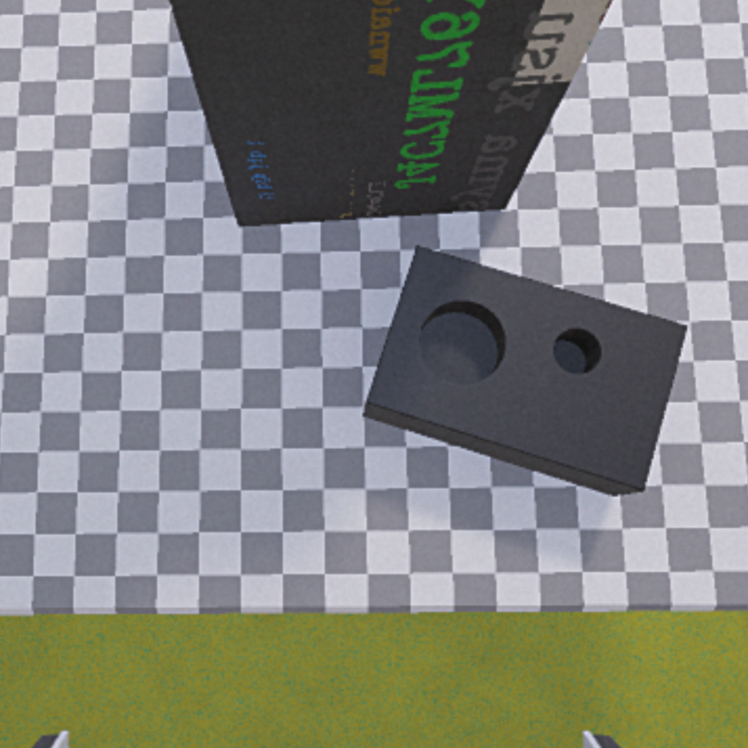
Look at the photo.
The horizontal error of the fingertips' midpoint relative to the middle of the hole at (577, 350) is 11.2 centimetres.
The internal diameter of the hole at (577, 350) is 1.3 centimetres.
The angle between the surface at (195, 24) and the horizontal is 90 deg.
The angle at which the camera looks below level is 77 deg.
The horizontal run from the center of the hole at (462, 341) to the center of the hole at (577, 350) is 3.1 centimetres.
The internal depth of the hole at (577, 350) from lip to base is 1.3 centimetres.
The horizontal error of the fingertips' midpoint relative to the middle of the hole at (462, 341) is 9.9 centimetres.
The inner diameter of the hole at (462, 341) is 2.4 centimetres.
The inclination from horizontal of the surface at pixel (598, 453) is 0 deg.
